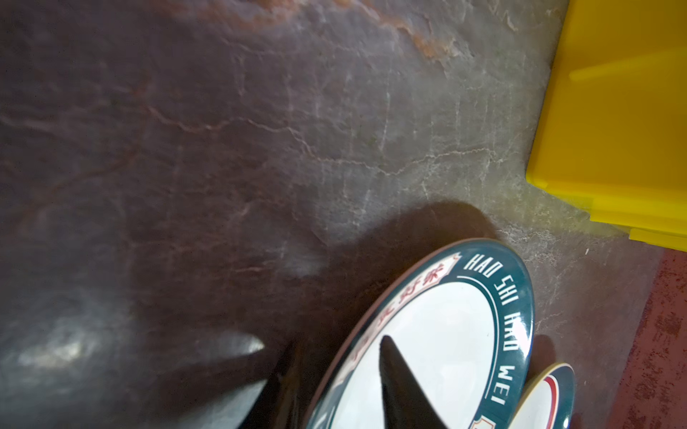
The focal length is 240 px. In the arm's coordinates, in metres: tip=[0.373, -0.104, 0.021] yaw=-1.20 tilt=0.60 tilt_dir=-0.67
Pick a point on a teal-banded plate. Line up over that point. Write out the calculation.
Teal-banded plate: pixel (454, 313)
Going straight down, the gripper lands at: (329, 333)
Error right in the image ≈ 0.070 m
Error up in the image ≈ -0.007 m (as if seen from straight overhead; perspective puts the point's pixel above the landing spot)
Image right, in the arm's axes = (cos(yaw), sin(yaw)) = (cos(-1.20), sin(-1.20)) = (0.362, -0.932)
Image up, in the arm's axes = (-sin(yaw), cos(yaw)) = (0.932, 0.362)
Move = error right · image right + error up · image up = 0.070 · (0.362, -0.932) + (-0.007) · (0.932, 0.362) = (0.019, -0.068) m
Target = tip + move = (0.373, -0.104) + (0.019, -0.068) = (0.392, -0.172) m
Length of the move = √(0.019² + (-0.068)²) = 0.071 m
Lined up before the move (within 0.02 m)? 0.071 ≥ 0.02, so no
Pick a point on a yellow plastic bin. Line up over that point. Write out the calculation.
Yellow plastic bin: pixel (609, 151)
Going straight down, the gripper lands at: (329, 333)
Error right in the image ≈ 0.150 m
Error up in the image ≈ 0.074 m
Image right, in the arm's axes = (cos(yaw), sin(yaw)) = (cos(-1.20), sin(-1.20)) = (0.362, -0.932)
Image up, in the arm's axes = (-sin(yaw), cos(yaw)) = (0.932, 0.362)
Move = error right · image right + error up · image up = 0.150 · (0.362, -0.932) + 0.074 · (0.932, 0.362) = (0.123, -0.113) m
Target = tip + move = (0.373, -0.104) + (0.123, -0.113) = (0.496, -0.217) m
Length of the move = √(0.123² + (-0.113)²) = 0.167 m
Lined up before the move (within 0.02 m)? 0.167 ≥ 0.02, so no
